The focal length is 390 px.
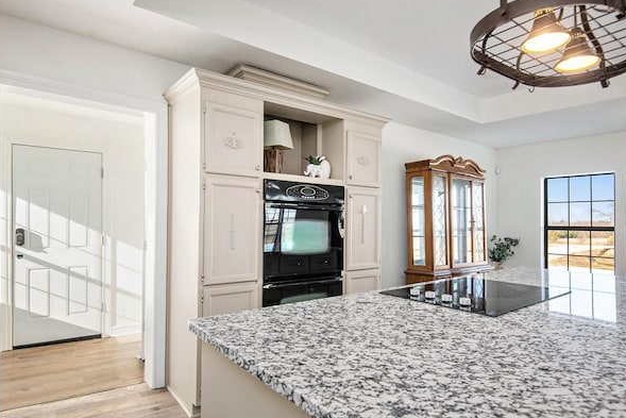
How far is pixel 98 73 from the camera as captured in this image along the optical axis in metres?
2.55

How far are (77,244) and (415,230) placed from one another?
3577mm

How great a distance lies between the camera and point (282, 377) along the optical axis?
839 mm

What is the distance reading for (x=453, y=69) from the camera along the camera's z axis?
360 cm

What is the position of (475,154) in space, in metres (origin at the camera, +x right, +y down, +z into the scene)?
(2.36, -0.79, 5.63)

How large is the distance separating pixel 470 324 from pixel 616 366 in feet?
1.32

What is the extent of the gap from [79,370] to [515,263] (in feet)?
18.2

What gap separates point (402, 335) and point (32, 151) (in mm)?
4068

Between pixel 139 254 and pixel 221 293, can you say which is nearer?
pixel 221 293

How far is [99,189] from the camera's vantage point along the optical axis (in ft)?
13.4

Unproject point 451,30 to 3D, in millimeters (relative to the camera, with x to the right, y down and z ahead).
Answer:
(1031, -1333, 2873)

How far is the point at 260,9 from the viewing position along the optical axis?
260 centimetres

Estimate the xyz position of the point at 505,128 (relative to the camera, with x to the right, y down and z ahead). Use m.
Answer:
(2.31, -0.97, 4.65)

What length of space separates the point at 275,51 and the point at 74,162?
262 cm

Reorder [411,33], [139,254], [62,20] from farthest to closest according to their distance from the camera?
[139,254]
[411,33]
[62,20]

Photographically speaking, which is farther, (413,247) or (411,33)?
(413,247)

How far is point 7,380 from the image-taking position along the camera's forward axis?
9.45 ft

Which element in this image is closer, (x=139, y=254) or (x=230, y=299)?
(x=230, y=299)

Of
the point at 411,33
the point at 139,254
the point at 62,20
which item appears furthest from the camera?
the point at 139,254

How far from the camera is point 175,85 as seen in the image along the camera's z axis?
8.51 ft

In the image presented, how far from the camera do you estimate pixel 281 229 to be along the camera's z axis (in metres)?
2.78

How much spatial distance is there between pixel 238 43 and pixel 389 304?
1.91 m

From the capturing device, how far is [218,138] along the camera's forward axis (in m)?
2.50
